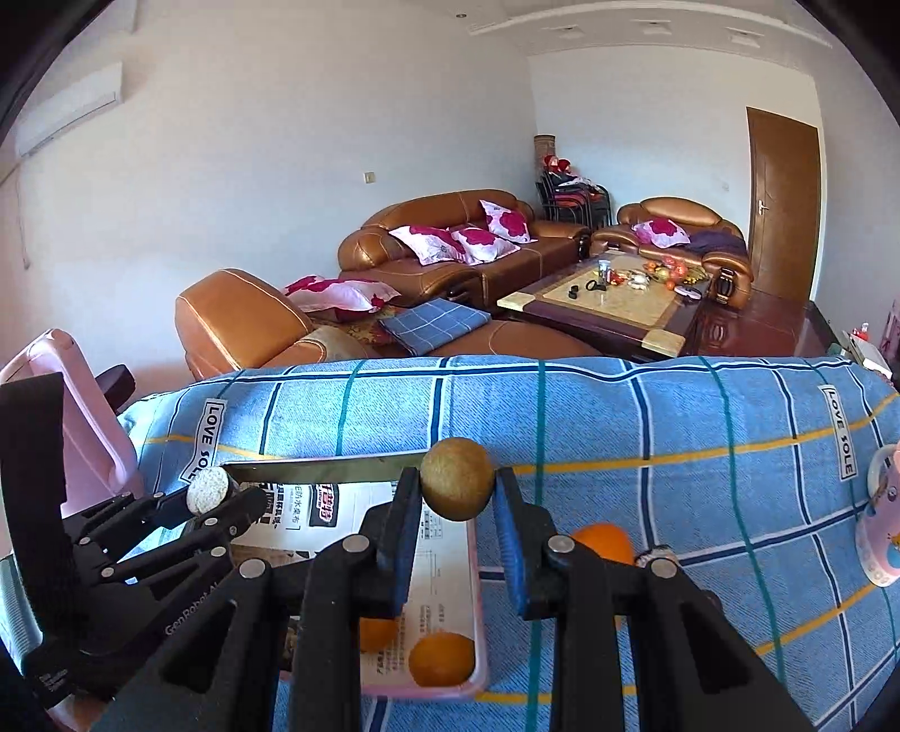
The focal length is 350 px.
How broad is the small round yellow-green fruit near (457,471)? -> 24 millimeters.
